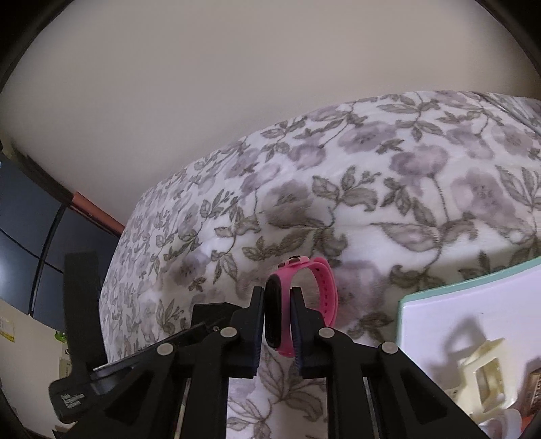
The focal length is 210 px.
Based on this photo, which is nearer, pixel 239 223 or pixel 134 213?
pixel 239 223

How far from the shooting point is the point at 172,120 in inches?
15.88

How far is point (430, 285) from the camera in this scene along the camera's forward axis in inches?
4.69

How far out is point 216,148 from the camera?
45.0 centimetres

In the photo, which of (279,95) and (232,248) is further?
(279,95)

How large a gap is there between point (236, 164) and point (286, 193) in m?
0.16

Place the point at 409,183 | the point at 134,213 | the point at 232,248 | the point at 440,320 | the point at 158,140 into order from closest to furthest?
1. the point at 440,320
2. the point at 409,183
3. the point at 232,248
4. the point at 158,140
5. the point at 134,213

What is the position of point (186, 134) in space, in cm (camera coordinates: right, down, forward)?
(-21.9, -25.8, 43.7)

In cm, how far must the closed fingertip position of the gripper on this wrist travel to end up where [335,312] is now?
5.1

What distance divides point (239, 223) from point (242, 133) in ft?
0.81

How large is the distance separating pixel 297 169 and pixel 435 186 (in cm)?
16.4

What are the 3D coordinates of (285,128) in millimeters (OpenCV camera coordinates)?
(19, -185, 318)

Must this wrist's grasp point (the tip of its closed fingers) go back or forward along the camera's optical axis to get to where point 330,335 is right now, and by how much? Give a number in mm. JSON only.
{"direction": "back", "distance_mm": 56}

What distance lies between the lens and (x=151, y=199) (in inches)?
22.69

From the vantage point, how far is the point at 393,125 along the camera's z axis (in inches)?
7.86

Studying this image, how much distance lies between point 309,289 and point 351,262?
0.04 m

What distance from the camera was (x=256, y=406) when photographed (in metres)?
0.14

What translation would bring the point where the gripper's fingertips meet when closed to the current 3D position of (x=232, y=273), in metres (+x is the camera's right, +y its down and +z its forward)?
(-0.048, 0.003, 0.102)

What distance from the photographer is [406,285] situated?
0.426 feet

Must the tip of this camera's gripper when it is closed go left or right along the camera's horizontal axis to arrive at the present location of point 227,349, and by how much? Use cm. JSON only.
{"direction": "left", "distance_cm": 1.9}

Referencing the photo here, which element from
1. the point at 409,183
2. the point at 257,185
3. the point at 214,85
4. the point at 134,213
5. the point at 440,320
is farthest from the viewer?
the point at 134,213

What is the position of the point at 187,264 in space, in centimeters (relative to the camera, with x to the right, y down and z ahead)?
(-12.6, 3.9, 28.4)

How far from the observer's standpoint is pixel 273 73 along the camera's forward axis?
0.27 m

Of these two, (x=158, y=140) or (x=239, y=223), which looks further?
(x=158, y=140)

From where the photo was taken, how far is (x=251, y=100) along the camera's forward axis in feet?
1.07

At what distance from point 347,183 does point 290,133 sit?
16.1 centimetres

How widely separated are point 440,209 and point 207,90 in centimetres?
42.7
